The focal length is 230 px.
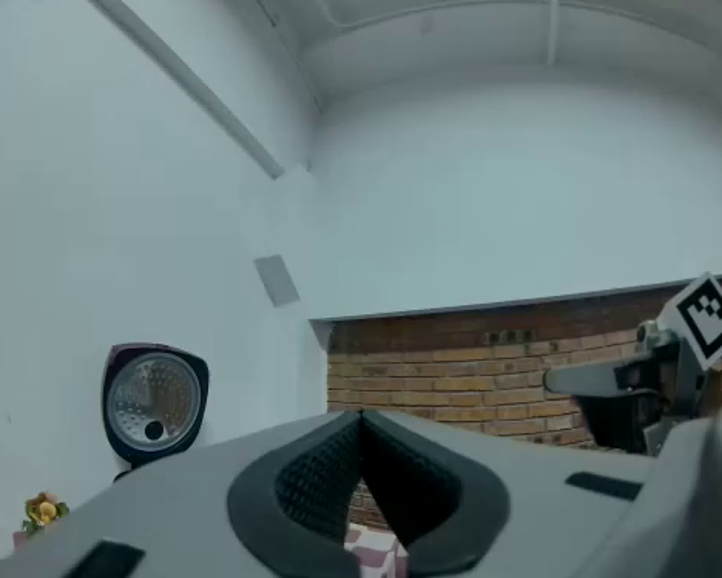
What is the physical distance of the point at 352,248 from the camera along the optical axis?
100.0 cm

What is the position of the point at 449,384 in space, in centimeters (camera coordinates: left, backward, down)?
(-34.8, -83.1, 37.1)

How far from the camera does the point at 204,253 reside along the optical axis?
2.300 ft

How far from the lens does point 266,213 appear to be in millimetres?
1017

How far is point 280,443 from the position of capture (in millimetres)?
71

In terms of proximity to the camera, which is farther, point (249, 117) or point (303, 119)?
point (303, 119)

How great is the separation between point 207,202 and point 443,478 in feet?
3.13

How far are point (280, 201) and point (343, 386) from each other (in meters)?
0.90

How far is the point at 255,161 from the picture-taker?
97.0cm

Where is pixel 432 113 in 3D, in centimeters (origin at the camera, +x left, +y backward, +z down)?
(-41.4, -115.0, -102.5)

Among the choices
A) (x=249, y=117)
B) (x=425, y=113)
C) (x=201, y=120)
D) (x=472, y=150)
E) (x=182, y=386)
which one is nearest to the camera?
(x=182, y=386)

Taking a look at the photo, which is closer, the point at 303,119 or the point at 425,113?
the point at 425,113

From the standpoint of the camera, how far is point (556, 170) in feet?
2.63

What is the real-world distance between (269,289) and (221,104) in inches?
31.31

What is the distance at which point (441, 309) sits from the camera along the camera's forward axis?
31.83 inches

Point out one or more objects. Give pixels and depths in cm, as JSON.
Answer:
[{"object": "raised lid", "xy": [151, 398], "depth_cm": 37.7}]

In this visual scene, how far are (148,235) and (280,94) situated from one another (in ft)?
3.63

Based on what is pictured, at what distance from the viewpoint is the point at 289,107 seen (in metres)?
1.15
